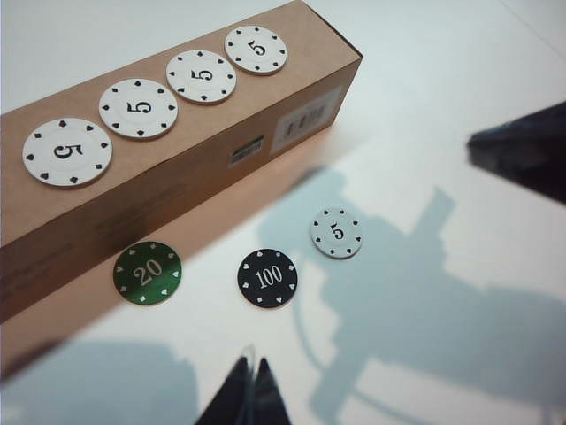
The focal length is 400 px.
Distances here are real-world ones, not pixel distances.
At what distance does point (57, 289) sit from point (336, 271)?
0.550 ft

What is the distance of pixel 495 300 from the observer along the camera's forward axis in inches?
11.31

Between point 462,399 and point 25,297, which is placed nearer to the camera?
point 25,297

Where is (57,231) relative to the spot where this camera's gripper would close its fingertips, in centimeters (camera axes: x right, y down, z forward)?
(-9.8, -3.0, 9.1)

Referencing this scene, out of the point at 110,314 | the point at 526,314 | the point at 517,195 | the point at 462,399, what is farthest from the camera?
the point at 517,195

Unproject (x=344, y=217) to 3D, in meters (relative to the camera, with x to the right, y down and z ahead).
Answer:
(0.039, 0.003, 0.288)

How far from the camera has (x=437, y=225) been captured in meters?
0.304

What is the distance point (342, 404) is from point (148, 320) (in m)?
0.122

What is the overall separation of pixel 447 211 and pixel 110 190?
0.240 metres

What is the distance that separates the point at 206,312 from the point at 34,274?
91mm

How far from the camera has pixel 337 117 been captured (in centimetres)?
32.9

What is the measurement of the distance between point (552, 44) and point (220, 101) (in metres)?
0.416

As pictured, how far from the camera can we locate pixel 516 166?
13.0cm

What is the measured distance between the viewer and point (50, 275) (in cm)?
21.1

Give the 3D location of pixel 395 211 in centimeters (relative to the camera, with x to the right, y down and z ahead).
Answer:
(7.9, -0.2, 30.2)

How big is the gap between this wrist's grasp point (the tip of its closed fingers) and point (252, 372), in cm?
14.7

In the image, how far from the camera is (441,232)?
0.992 ft

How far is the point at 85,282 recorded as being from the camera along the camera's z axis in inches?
9.13

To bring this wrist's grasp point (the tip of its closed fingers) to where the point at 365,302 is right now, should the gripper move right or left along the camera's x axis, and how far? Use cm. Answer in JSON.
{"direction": "right", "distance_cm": 5.9}

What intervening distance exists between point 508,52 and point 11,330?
0.486 meters

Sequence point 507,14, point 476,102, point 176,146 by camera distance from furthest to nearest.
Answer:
point 507,14
point 476,102
point 176,146

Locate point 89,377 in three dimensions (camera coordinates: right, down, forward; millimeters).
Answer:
(-106, 86, 212)

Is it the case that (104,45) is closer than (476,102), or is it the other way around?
(104,45)

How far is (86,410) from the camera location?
20.6 cm

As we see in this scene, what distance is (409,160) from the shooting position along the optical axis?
326 millimetres

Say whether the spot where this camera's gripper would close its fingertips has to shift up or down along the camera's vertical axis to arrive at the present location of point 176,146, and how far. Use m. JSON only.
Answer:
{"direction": "up", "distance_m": 0.072}

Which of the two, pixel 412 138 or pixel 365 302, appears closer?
pixel 365 302
